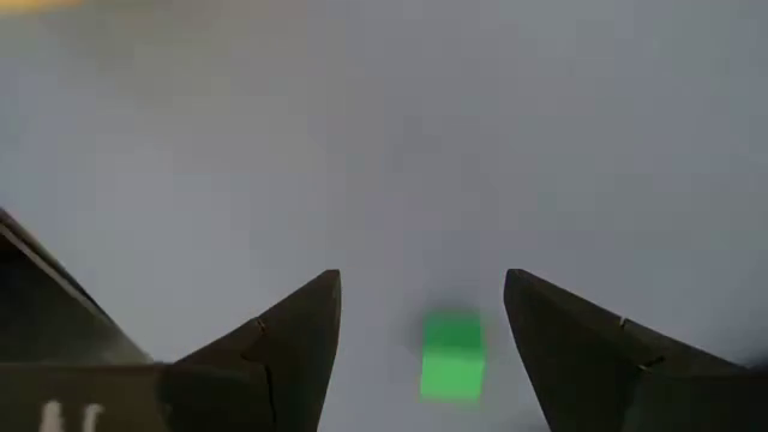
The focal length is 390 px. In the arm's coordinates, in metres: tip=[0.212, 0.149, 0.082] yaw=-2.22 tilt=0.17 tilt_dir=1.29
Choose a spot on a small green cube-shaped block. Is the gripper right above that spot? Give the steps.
Small green cube-shaped block: pixel (453, 353)
Spot straight below the gripper: (437, 185)
Gap right in the picture ≈ 0.013 m
Gap up in the picture ≈ -0.077 m
Picture right, in the arm's axes = (cos(yaw), sin(yaw)) = (cos(-2.22), sin(-2.22)) = (-0.605, -0.797)
Picture up, in the arm's axes = (-sin(yaw), cos(yaw)) = (0.797, -0.605)
Move = gap right · picture right + gap up · picture up = 0.013 · (-0.605, -0.797) + (-0.077) · (0.797, -0.605) = (-0.069, 0.036) m
Target = tip + move = (0.212, 0.149) + (-0.069, 0.036) = (0.143, 0.185) m
Distance to move = √((-0.069)² + 0.036²) = 0.078 m
Lined up (within 0.02 m)? 0.078 ≥ 0.02, so no
